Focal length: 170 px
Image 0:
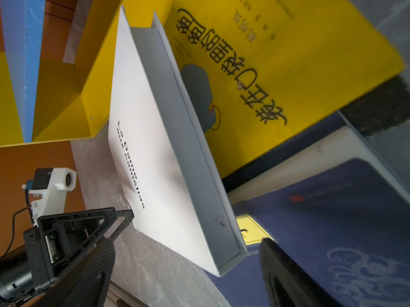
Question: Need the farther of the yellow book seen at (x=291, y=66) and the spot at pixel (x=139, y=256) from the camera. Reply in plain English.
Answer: I'd go with the spot at pixel (x=139, y=256).

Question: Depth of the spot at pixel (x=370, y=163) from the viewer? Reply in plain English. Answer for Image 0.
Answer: Approximately 94 millimeters.

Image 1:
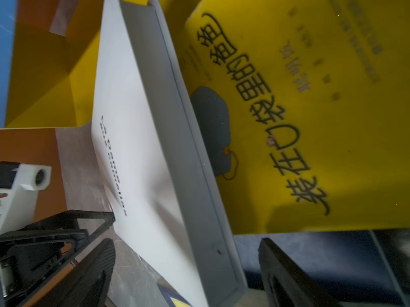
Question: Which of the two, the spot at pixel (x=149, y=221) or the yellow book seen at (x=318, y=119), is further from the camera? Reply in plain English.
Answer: I think the spot at pixel (x=149, y=221).

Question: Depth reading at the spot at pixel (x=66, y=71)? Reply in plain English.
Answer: Somewhere near 363 millimeters.

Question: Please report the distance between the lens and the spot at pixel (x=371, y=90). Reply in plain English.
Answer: Approximately 77 millimeters.

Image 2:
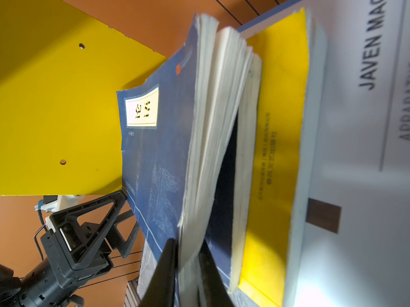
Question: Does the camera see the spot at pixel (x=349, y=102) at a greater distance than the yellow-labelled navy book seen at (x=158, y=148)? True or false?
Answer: False

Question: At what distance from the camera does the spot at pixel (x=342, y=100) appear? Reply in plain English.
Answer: Approximately 92 millimeters.

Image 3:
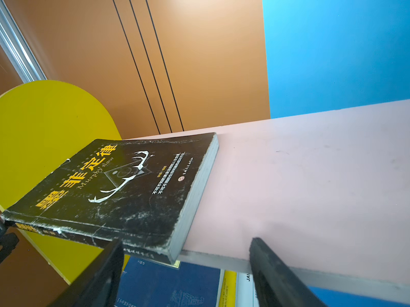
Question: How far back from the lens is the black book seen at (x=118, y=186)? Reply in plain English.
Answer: 156 millimeters or so.

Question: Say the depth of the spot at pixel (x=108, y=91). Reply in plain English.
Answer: Approximately 431 millimeters.

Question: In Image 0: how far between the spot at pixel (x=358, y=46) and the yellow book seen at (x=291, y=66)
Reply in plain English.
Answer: Around 28 millimeters, point to point.

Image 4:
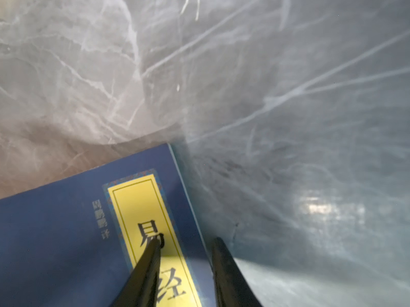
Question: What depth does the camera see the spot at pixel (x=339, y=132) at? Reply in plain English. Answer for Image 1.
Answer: The camera is 84 millimeters from the spot at pixel (x=339, y=132).

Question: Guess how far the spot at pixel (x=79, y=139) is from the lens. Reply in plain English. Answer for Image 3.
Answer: Roughly 250 millimeters.

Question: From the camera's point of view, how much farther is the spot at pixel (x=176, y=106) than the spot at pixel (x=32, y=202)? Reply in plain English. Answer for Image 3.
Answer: My estimate is 246 millimeters.

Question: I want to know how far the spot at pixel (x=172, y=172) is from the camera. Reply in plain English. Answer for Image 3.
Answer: I'd estimate 156 millimeters.

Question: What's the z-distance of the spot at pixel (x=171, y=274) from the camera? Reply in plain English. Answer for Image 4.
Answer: Its depth is about 95 millimeters.

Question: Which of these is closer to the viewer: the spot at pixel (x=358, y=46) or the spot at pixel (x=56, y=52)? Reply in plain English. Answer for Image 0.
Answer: That's the spot at pixel (x=358, y=46).

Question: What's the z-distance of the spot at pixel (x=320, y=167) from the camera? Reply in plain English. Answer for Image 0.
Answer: 105 millimeters, roughly.

